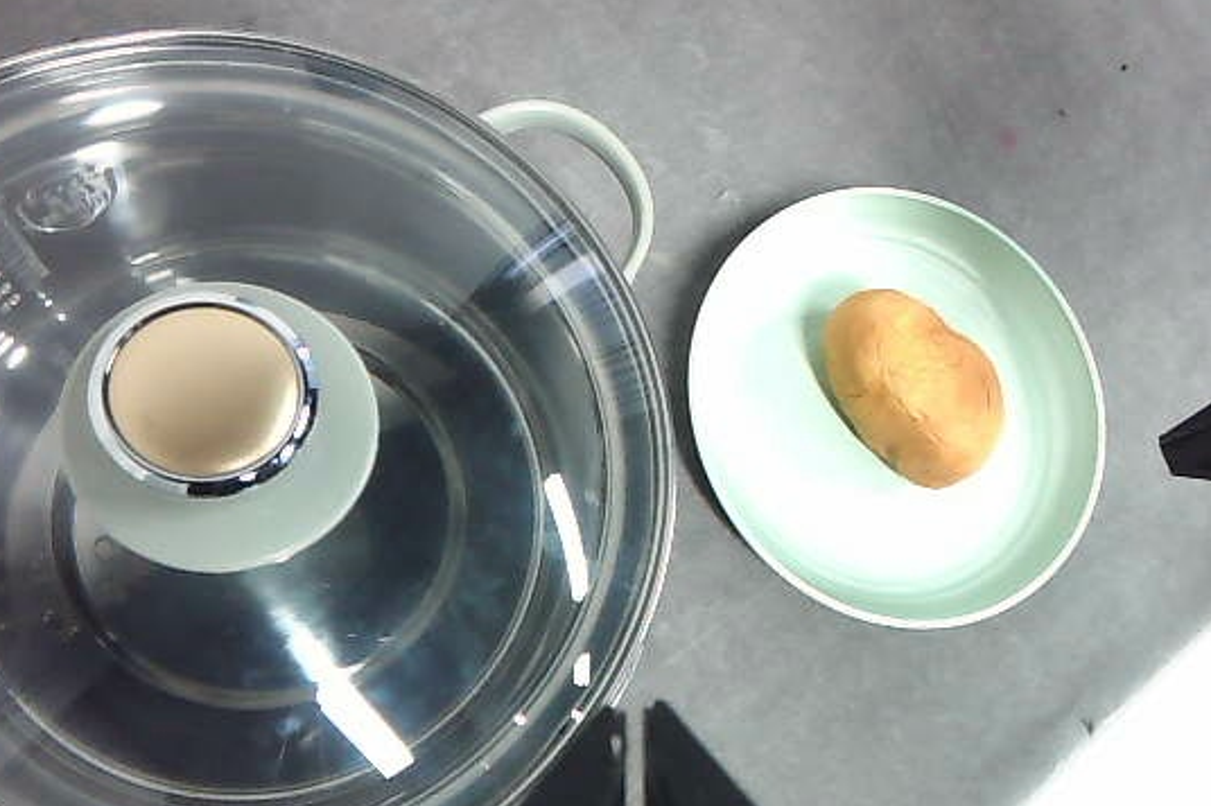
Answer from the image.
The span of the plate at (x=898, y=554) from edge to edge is 199 millimetres.
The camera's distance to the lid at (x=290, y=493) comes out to 242 millimetres.
